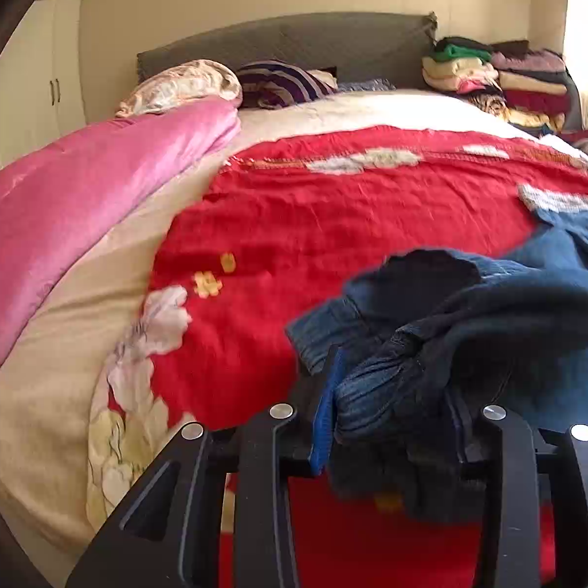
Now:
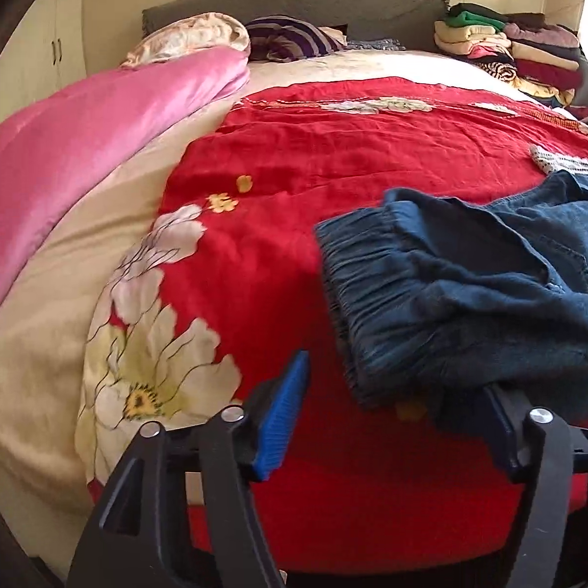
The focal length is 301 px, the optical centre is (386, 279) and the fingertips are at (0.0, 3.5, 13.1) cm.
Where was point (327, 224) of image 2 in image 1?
[298, 322]
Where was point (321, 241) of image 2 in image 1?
[294, 339]
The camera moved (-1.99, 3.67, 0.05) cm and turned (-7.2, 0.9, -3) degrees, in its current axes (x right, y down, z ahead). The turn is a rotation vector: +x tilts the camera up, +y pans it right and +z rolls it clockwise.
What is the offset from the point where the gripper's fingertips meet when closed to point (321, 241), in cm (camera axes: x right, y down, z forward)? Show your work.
Match in image 1: (294, 339)
Lens distortion: too large to triangulate
Depth by eye ≈ 14.9 cm
Right of the camera = (x - centre x) × depth / focal length = (321 - 386) × 14.9 / 301 = -3.2 cm
Down from the camera = (y - centre y) × depth / focal length = (241 - 279) × 14.9 / 301 = -1.9 cm
From the fingertips = (right, down, depth) - fingertips = (-3.2, -1.9, 14.9) - (0.0, 3.5, 13.1) = (-3.2, -5.4, 1.8) cm
Between the fingers? no
